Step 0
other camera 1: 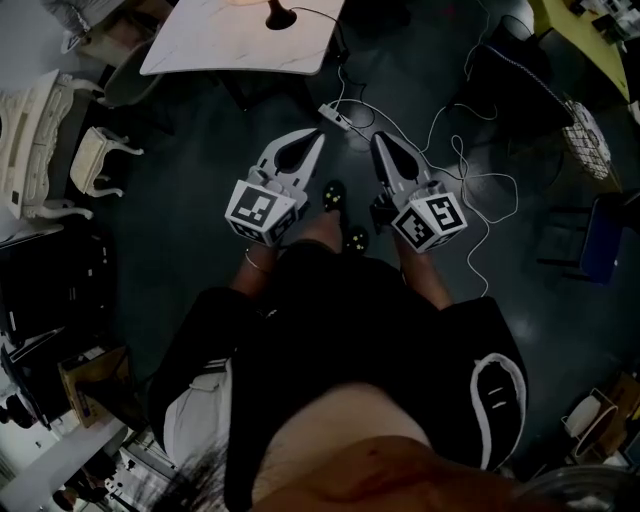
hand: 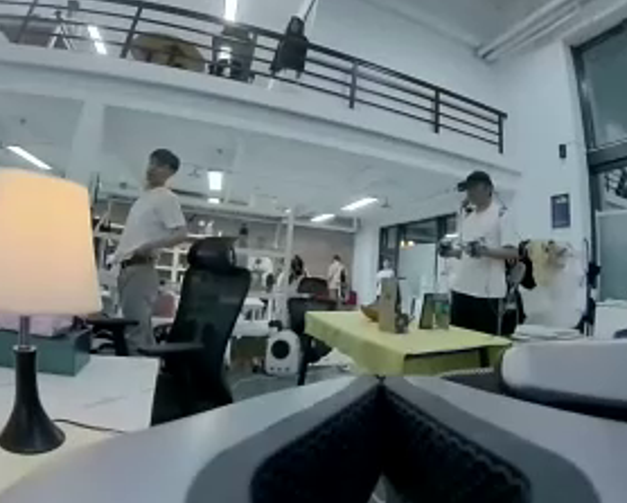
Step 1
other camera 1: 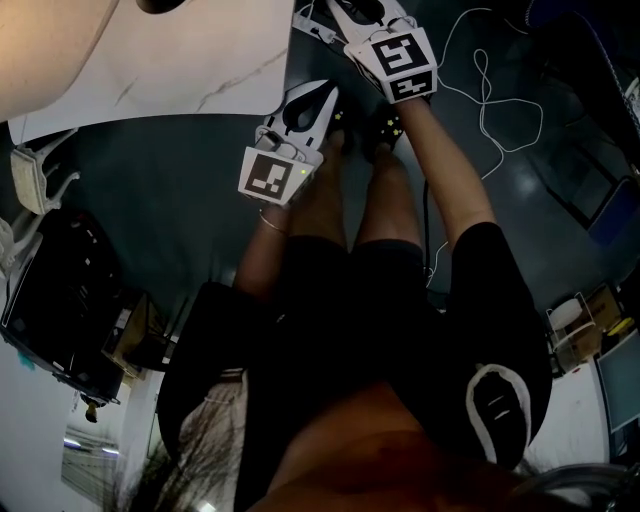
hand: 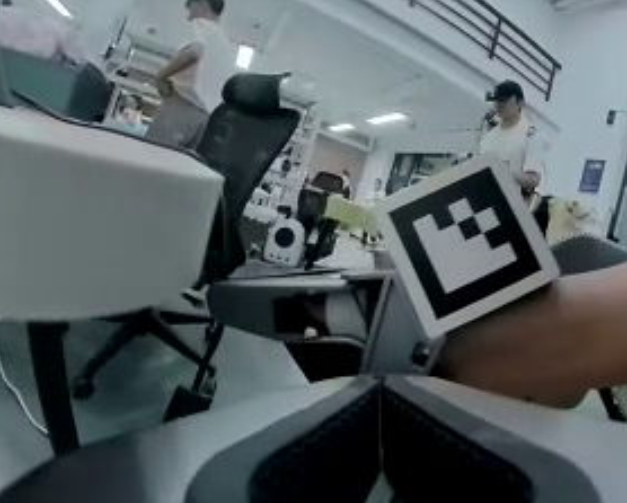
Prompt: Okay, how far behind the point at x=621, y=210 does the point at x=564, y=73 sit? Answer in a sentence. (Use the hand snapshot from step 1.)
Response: The gap is 0.58 m.

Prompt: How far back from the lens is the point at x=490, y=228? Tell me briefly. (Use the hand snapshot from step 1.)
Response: Looks like 0.13 m.

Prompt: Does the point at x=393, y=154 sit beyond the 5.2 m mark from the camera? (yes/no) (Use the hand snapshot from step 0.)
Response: no

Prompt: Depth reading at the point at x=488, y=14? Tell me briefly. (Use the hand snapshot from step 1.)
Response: Roughly 3.35 m from the viewpoint.

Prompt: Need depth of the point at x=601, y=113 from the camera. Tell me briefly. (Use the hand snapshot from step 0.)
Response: 3.29 m or so.

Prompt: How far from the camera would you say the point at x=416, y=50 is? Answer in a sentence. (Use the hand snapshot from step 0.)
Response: I'd say 4.20 m.

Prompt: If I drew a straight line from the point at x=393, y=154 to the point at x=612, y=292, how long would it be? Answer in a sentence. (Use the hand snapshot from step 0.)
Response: I'd say 3.16 m.

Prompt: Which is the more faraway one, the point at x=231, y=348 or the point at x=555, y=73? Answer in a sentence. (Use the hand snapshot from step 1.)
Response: The point at x=555, y=73 is deeper.

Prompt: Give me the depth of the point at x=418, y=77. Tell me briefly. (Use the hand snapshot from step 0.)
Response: Depth: 4.17 m.

